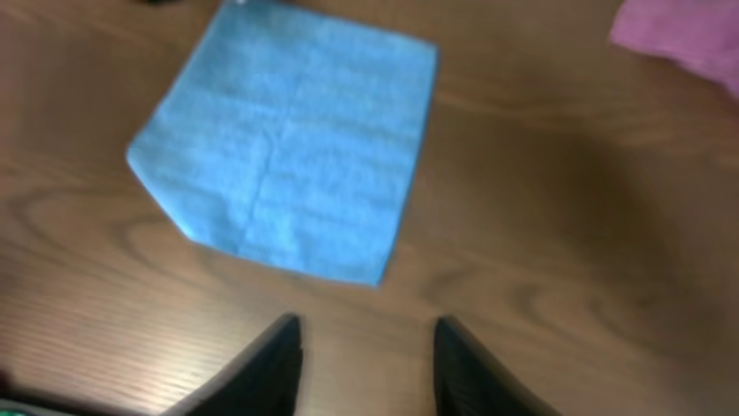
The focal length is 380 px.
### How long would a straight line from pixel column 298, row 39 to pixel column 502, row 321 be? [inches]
approx. 15.4 in

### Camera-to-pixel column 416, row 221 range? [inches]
approx. 15.8 in

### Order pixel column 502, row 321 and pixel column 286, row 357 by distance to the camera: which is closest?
pixel column 286, row 357

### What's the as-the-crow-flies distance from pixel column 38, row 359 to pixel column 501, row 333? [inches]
approx. 17.9 in

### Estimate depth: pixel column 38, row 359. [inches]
approx. 14.1 in

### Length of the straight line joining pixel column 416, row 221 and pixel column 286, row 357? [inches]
approx. 13.2 in

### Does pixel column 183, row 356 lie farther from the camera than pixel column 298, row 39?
no

